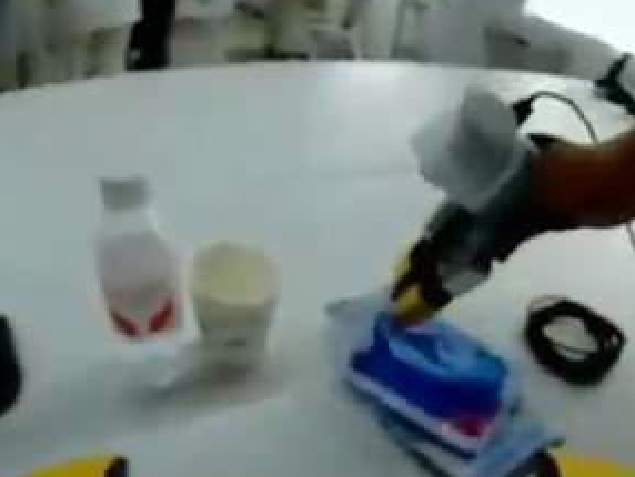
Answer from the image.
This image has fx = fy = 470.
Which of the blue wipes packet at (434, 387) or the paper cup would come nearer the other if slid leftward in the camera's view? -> the blue wipes packet
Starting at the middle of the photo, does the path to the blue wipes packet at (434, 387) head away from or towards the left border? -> away from
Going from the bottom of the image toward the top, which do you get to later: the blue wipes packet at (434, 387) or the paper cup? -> the paper cup
